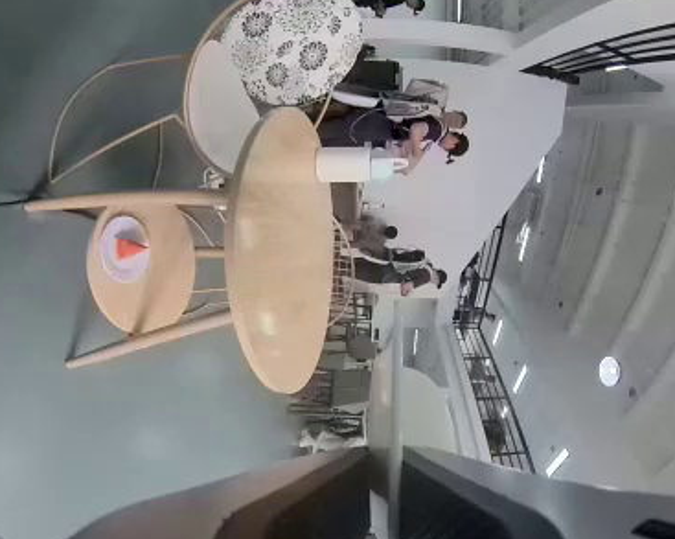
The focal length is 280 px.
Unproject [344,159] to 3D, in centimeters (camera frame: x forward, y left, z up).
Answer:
(62.6, -1.3, 25.2)

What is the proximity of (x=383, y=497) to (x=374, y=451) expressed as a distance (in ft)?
0.060

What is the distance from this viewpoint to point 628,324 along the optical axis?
10.496 ft

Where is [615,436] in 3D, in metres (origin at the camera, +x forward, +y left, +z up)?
(2.639, -4.480, -2.614)

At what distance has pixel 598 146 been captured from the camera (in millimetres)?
4035

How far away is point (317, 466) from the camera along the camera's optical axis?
8.0cm

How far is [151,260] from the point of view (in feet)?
2.210

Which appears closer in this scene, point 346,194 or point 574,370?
point 346,194

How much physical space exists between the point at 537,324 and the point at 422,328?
2.877m

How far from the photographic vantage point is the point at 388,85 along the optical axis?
2884mm

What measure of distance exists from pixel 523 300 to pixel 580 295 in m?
1.541

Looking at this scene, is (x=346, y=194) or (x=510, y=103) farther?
(x=510, y=103)

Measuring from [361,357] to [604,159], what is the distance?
19.751 ft

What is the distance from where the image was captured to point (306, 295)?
0.611 metres

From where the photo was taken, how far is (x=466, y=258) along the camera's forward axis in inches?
166.50

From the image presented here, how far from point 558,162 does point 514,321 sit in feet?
12.553

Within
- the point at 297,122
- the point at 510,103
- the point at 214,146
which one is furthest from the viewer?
the point at 510,103

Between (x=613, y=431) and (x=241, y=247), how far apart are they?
5793 mm

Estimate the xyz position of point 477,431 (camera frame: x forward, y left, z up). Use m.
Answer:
(3.325, -2.033, -2.380)

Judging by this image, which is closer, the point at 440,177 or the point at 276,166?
the point at 276,166

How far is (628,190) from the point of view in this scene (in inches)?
135.45

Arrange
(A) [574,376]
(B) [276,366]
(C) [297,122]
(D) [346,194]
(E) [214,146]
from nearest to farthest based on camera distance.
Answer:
(B) [276,366], (C) [297,122], (E) [214,146], (D) [346,194], (A) [574,376]

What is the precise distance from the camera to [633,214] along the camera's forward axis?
10.982ft
